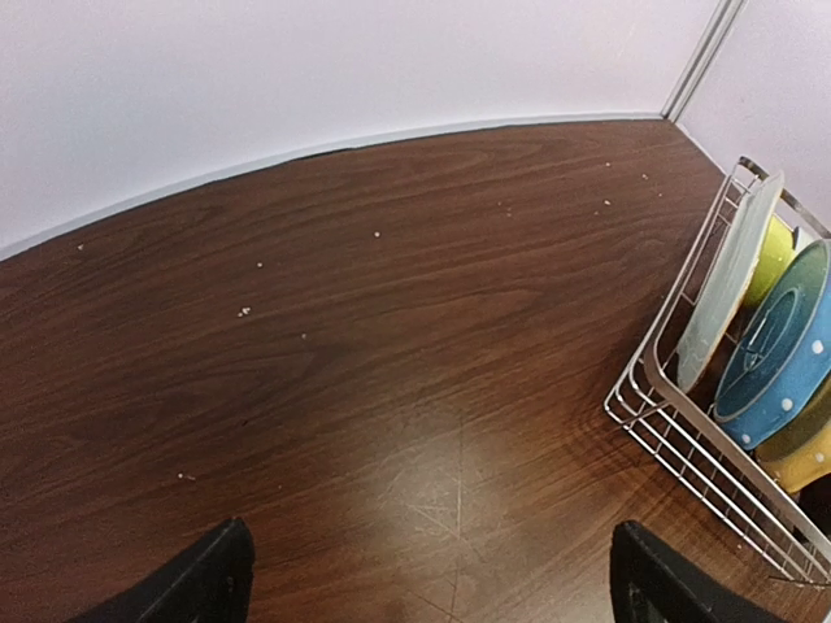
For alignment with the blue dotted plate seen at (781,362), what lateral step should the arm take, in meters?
Close to 0.231 meters to the right.
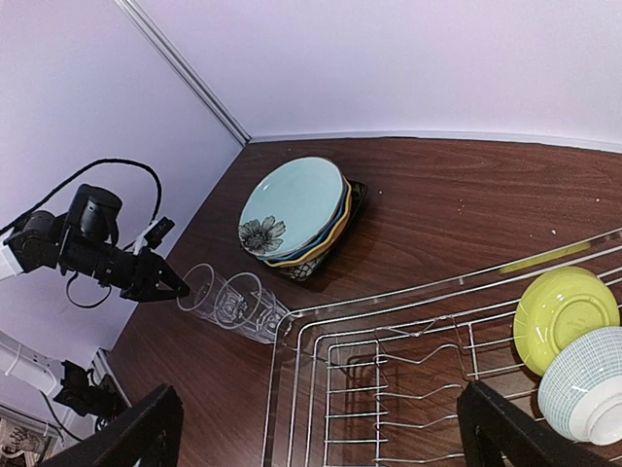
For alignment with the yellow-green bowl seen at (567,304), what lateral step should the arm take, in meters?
Close to 0.210 meters to the right.
